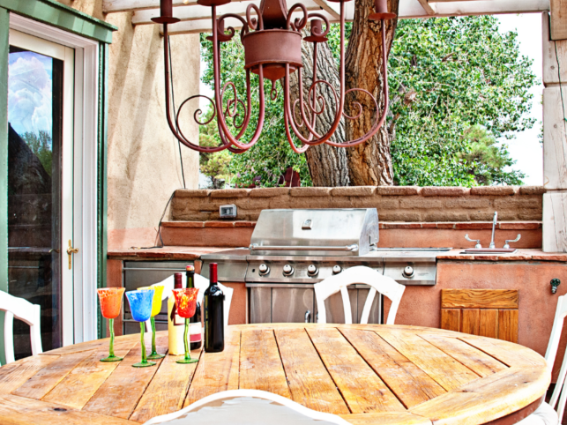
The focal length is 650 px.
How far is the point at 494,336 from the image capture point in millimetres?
3910

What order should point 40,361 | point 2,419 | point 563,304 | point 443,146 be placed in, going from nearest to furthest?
point 2,419, point 40,361, point 563,304, point 443,146

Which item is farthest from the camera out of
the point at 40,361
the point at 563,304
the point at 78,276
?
the point at 78,276

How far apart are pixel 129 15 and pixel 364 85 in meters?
2.24

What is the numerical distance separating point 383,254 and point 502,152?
1231 centimetres

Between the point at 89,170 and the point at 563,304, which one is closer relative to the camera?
the point at 563,304

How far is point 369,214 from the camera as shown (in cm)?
432

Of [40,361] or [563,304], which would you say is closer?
[40,361]

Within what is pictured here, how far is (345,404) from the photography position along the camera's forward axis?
1.50 metres

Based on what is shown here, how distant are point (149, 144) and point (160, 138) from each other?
6.7 inches

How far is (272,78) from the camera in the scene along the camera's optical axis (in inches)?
86.6

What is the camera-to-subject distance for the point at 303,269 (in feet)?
13.4

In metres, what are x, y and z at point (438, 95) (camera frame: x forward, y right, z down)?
(9.71, 2.35, -1.77)

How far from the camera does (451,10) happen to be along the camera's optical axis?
14.6 feet

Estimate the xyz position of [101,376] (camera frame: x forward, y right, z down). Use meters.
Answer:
(1.82, -0.50, 0.45)

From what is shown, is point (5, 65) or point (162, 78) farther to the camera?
point (162, 78)

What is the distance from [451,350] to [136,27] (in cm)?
380

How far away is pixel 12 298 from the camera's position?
2.47m

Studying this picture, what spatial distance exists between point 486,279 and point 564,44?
5.10 feet

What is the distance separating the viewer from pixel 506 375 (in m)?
1.75

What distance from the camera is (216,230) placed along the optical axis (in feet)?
16.6

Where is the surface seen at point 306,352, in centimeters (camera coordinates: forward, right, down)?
(211, 8, 45)

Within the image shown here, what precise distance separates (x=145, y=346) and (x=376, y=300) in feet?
6.93
